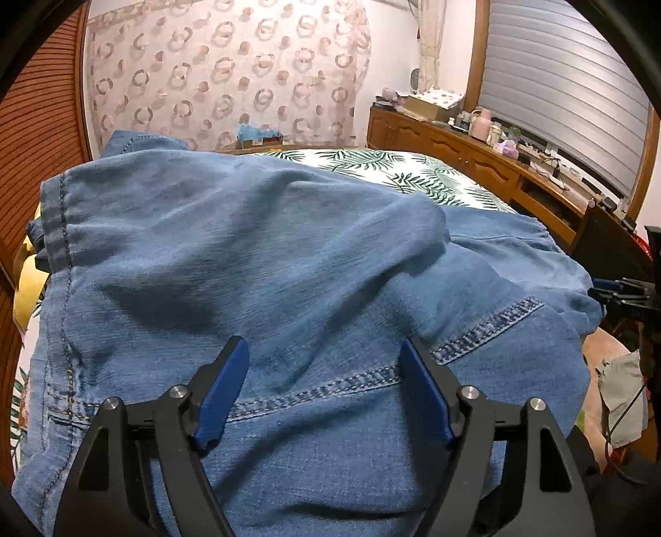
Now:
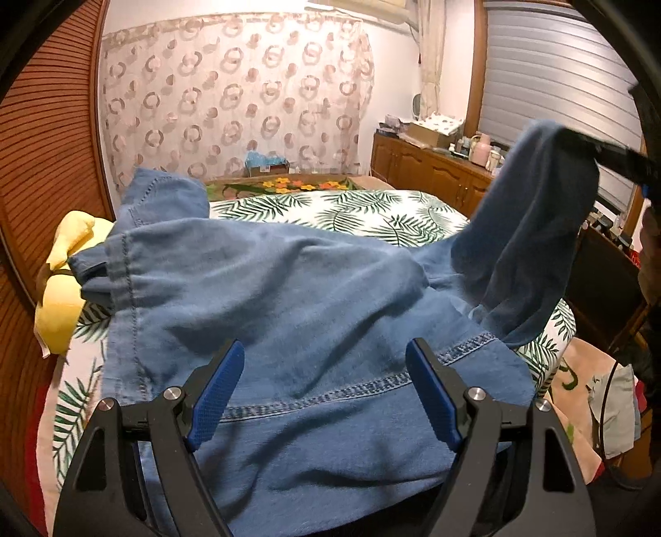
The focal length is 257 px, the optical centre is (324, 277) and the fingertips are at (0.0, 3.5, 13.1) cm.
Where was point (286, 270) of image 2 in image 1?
[267, 207]
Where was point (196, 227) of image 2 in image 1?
[154, 159]
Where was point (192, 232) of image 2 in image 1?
[148, 165]
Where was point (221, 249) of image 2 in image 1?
[181, 183]
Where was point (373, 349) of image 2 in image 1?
[388, 319]
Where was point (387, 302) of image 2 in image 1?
[406, 254]
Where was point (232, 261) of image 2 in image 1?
[195, 198]
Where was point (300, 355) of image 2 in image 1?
[284, 329]
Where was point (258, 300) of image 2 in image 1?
[225, 247]
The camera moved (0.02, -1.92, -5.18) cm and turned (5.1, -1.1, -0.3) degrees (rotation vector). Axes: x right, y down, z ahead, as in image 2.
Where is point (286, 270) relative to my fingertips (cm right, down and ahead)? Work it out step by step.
Same point in image 1: (267, 207)
Lens distortion: small
Corrected for the turn = (267, 207) rotated by (-5.1, 1.1, 0.3) degrees = (274, 231)
Shift in y = 231 - 270 = -39 px
Pixels from centre = 231 - 277 = -46 px
Depth = (focal length * move down - pixels from centre * move ahead) / shift = (257 * (-1.92) - (-46) * (-5.18)) / (-39) = (-493.44 - 238.28) / (-39) = -731.72 / (-39) = 18.8 cm
Right of the camera = (x - centre x) * depth / focal length = (286 - 324) * 18.8 / 257 = -2.8 cm
Down from the camera = (y - centre y) * depth / focal length = (270 - 277) * 18.8 / 257 = -0.5 cm
From the fingertips = (right, down, depth) - fingertips = (-2.8, -0.5, 18.8) - (0.0, 3.5, 13.1) = (-2.8, -4.0, 5.7) cm
Between the fingers? no
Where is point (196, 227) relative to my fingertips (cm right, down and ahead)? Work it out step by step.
Same point in image 1: (154, 159)
Lens distortion: too large to triangulate
Depth by eye ~ 16.7 cm
Right of the camera ~ -9.3 cm
Down from the camera ~ -3.6 cm
From the fingertips = (right, down, depth) - fingertips = (-9.3, -3.6, 16.7) - (0.0, 3.5, 13.1) = (-9.3, -7.1, 3.6) cm
Between the fingers? no
